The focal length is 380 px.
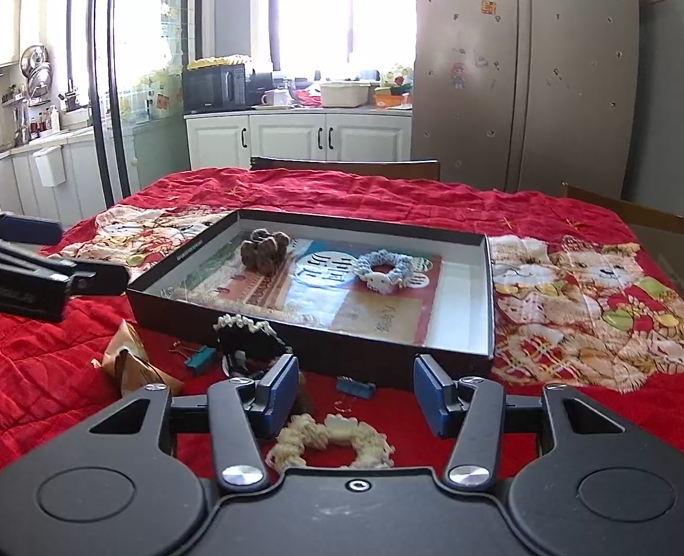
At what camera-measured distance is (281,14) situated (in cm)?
202.8

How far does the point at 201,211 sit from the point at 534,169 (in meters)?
1.251

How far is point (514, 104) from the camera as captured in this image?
1.236m

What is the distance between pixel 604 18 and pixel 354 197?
1313 mm

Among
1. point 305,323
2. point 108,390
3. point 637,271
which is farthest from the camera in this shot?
point 637,271

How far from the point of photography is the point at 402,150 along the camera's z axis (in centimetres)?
178.8

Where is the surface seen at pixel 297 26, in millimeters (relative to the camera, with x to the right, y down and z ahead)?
(-291, -1568, 2048)

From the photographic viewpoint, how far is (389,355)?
10.06 inches

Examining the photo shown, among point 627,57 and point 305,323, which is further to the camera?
point 627,57

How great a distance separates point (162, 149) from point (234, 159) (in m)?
0.484

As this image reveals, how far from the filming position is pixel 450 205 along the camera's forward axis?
0.606 m

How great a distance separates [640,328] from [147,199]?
797 mm

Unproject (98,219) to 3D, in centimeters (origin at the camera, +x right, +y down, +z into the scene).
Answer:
(-41.5, -9.6, 55.9)

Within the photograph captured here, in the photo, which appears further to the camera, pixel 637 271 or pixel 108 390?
pixel 637 271

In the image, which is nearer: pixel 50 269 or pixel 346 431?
pixel 50 269

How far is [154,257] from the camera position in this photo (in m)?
0.454

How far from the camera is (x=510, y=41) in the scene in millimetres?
1123

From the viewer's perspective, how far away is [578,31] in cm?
101.2

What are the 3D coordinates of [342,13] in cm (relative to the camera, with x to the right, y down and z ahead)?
(-1.2, -158.4, 193.5)

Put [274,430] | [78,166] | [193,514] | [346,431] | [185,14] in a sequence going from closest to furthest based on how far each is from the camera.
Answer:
[193,514] → [274,430] → [346,431] → [185,14] → [78,166]

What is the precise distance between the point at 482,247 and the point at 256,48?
2.285m

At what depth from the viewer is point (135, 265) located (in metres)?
0.443

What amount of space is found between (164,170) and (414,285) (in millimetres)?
2218
